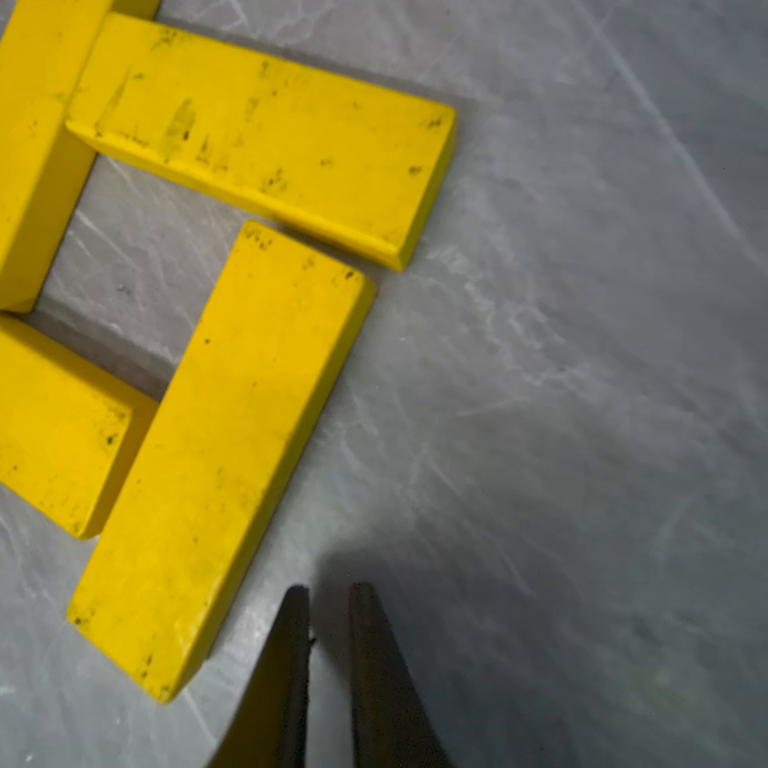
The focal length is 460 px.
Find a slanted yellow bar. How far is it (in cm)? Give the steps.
Pixel: (290, 301)
Opposite edges: (119, 665), (314, 250)
Span in the image = √((314 - 119)² + (665 - 250)²) = 459 px
Real span ≈ 9.0 cm
Distance = focal length · real span / span in the image = 460 · 9.0 / 459 = 9.0 cm
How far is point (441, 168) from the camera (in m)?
0.097
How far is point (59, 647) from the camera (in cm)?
11.6
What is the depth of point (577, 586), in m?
0.089
